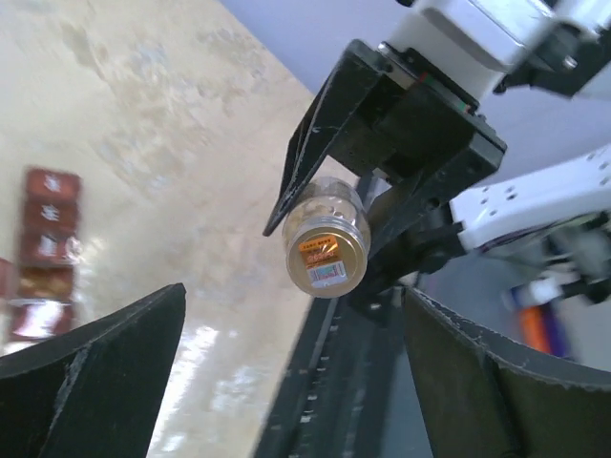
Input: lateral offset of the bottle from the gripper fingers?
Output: 1.5 centimeters right
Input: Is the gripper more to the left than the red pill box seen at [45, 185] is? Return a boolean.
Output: False
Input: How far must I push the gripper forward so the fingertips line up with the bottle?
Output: ~3.9 centimeters
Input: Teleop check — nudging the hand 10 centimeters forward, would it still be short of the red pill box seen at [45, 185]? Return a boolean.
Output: True
